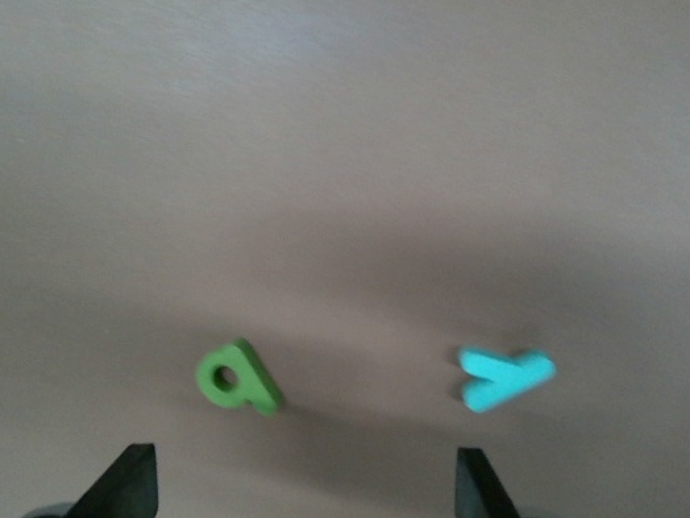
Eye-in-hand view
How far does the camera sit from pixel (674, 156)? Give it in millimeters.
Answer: 174 millimeters.
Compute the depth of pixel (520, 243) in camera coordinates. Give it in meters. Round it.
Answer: 0.19 meters.
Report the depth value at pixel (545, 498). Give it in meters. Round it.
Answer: 0.21 meters.
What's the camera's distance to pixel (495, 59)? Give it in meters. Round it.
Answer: 0.17 meters.
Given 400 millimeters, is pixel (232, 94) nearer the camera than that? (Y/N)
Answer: Y.
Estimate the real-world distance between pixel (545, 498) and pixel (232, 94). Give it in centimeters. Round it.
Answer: 20 centimeters.
